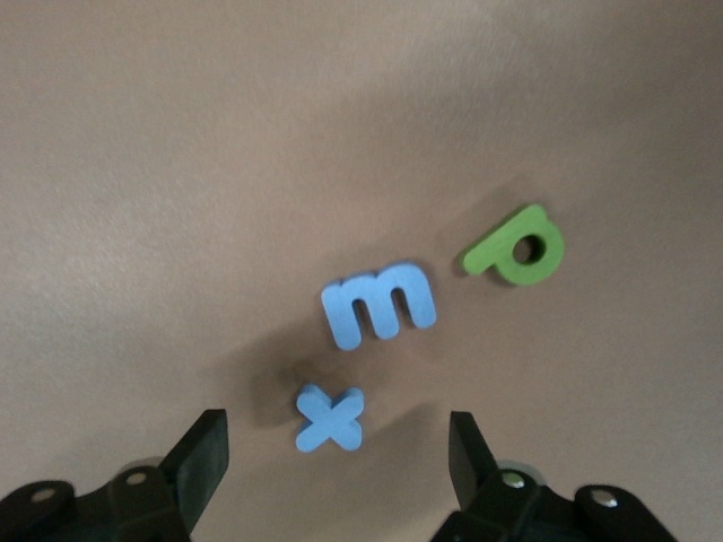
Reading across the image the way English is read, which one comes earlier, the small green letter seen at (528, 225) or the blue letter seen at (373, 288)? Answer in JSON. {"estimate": "the blue letter"}
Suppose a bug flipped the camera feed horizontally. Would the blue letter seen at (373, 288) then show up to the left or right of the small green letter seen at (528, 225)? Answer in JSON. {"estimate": "right"}
